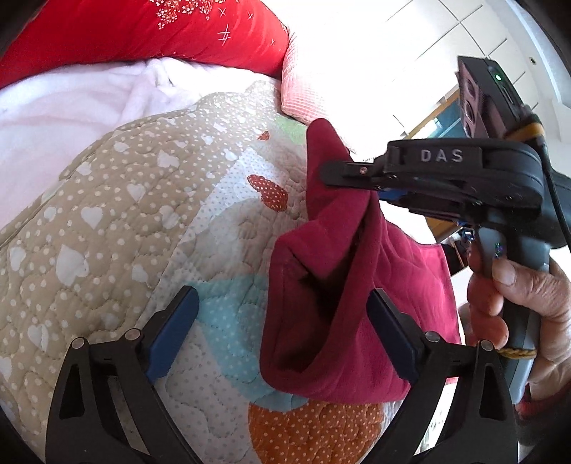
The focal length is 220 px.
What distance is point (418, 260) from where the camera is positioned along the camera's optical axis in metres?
0.280

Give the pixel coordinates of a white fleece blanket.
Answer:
(71, 118)

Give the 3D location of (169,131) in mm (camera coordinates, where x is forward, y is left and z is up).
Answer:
(151, 94, 84)

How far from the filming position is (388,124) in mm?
423

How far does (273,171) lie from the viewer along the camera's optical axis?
225 mm

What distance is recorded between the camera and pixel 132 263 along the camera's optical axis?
0.088 metres

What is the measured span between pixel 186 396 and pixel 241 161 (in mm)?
189

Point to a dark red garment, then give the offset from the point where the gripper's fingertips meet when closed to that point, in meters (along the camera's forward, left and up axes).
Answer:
[343, 303], offset (-0.028, -0.030, 0.000)

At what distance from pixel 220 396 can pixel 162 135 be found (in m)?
0.180

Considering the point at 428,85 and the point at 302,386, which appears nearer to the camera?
the point at 302,386

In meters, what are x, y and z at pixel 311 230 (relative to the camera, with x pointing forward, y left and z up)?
(0.123, -0.016, 0.001)

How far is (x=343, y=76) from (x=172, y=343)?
478 millimetres

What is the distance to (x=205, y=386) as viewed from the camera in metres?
0.081

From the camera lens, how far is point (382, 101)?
0.425 metres

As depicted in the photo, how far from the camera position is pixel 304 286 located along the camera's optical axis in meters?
0.127

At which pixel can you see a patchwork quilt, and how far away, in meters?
[125,232], 0.092 meters

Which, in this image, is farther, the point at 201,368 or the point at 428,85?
the point at 428,85

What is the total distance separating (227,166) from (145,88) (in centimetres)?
13.4

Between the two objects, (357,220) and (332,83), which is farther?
(332,83)

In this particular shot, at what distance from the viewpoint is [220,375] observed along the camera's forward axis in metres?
0.089
